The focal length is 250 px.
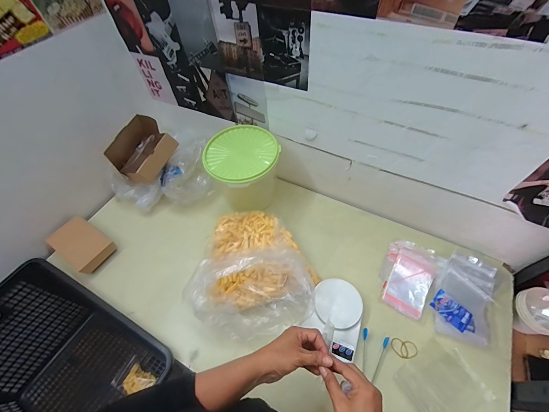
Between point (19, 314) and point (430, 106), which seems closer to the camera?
point (430, 106)

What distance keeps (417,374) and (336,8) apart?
757 mm

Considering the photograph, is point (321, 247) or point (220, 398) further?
point (321, 247)

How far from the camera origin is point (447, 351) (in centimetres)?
58.5

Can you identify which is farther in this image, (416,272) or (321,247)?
(321,247)

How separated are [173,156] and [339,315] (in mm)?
694

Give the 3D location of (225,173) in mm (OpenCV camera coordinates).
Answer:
(-136, -90, 707)

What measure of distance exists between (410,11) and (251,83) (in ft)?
1.266

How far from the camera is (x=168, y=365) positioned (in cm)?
58.5

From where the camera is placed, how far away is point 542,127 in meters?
0.421

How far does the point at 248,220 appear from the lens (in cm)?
76.6

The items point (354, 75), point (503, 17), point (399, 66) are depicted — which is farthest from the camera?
point (354, 75)

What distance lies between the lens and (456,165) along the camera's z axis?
0.557 m

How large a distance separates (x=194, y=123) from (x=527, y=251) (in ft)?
3.645

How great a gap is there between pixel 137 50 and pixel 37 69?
0.858ft

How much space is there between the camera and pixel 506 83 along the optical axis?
40.3 cm

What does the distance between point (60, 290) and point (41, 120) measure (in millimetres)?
550

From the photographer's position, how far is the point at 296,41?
0.522 meters

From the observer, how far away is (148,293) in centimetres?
72.2

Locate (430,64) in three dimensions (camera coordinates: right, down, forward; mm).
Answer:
(268, -244, 436)

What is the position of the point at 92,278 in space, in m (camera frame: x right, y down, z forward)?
(-0.529, 0.209, 0.744)

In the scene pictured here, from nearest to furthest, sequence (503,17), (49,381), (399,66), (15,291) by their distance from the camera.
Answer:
(503,17) → (399,66) → (15,291) → (49,381)

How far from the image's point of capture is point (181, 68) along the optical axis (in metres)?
0.754
